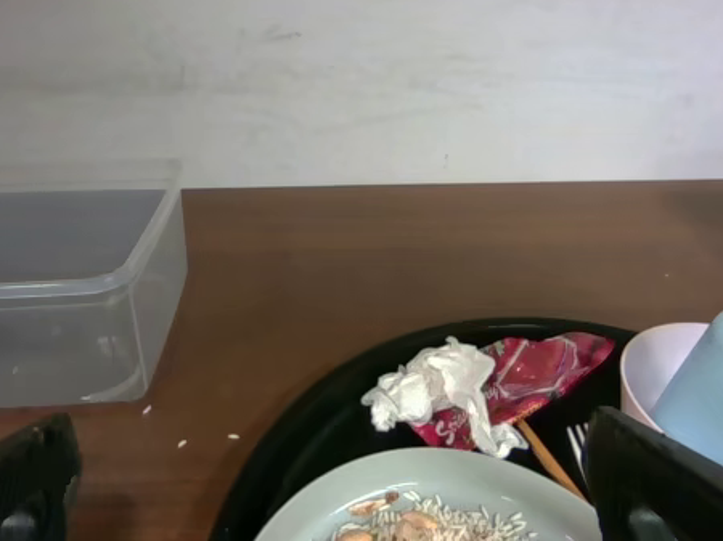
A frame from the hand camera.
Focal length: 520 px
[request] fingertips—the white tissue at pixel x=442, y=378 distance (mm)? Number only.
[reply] 208
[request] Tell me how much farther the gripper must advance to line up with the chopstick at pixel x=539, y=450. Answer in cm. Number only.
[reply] 13.6
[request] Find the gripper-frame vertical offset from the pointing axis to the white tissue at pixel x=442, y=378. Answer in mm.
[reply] 118 down
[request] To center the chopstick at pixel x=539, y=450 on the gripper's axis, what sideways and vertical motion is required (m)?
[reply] 0.111 to the right and 0.149 down
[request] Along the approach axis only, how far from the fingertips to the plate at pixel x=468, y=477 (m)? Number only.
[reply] 0.114
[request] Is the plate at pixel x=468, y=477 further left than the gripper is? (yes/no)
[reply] no
